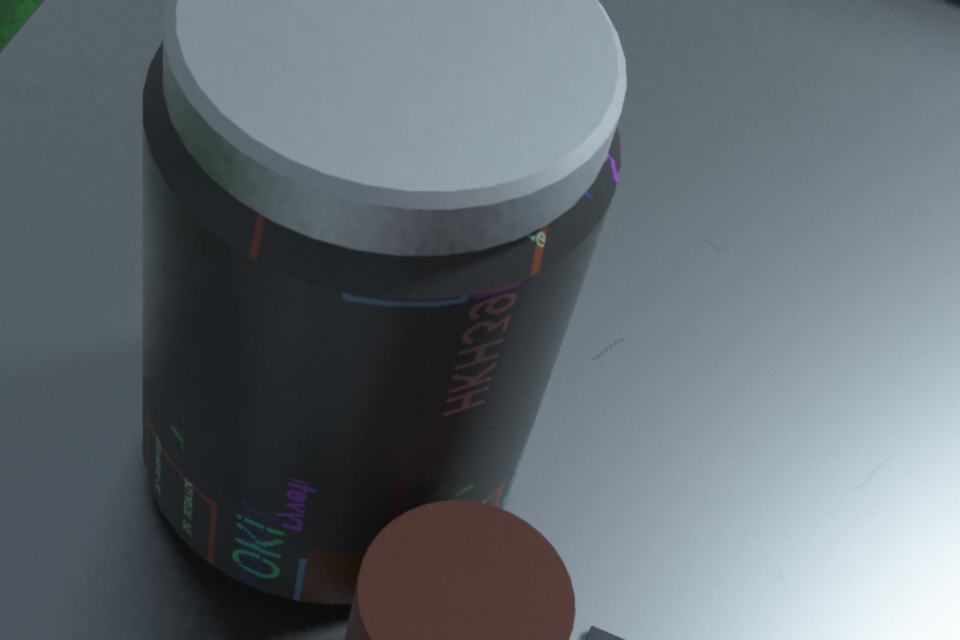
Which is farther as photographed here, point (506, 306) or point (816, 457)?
point (816, 457)

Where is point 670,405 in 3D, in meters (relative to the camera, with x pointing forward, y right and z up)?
(0.382, 0.049, -0.022)

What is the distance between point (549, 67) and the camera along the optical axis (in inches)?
10.09

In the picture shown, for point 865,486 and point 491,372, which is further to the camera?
point 865,486

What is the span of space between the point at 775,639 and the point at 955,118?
20.6 cm

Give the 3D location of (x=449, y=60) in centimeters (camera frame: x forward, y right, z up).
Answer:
(25.3, -0.5, 4.4)

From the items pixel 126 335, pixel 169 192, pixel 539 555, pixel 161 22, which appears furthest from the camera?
pixel 161 22

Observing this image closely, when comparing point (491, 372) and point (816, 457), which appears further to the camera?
point (816, 457)

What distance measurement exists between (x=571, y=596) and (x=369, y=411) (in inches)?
2.17

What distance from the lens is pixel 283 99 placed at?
24.0 centimetres

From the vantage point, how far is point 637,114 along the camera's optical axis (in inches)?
17.69

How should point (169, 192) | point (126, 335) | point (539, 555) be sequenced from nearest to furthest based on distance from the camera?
point (169, 192)
point (539, 555)
point (126, 335)

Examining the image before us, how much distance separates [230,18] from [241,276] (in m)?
0.043

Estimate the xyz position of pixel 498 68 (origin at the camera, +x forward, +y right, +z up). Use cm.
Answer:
(25.4, 0.3, 4.3)

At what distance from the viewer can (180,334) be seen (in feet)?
0.904

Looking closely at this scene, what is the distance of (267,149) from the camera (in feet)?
0.764

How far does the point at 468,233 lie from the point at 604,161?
0.040m

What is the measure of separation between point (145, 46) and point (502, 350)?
0.689 feet

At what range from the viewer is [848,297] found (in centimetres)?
41.7

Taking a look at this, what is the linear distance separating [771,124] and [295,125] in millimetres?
251

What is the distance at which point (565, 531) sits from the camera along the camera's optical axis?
353mm

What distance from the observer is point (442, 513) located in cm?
29.3

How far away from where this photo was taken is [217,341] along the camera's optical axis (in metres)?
0.266
